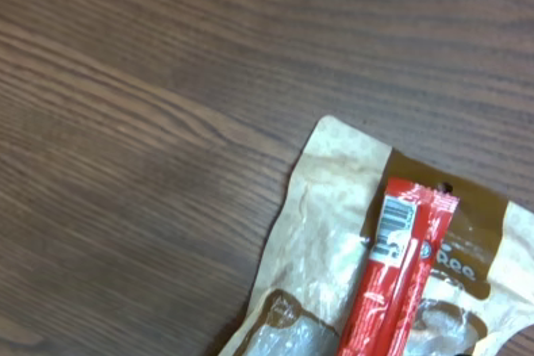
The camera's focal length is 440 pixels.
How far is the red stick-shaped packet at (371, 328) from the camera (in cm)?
20.1
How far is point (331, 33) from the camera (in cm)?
25.2
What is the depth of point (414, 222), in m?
0.211
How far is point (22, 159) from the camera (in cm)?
26.1
